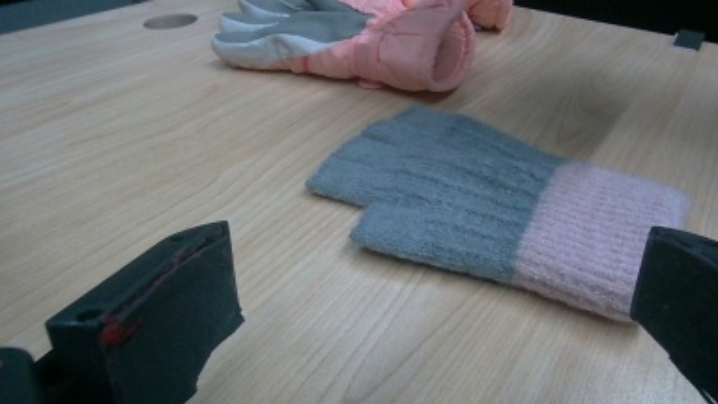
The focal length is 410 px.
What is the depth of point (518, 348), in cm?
13.7
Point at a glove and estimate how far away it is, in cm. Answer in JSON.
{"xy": [397, 43], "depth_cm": 24.8}
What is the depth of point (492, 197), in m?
0.175
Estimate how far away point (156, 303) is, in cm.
6.7
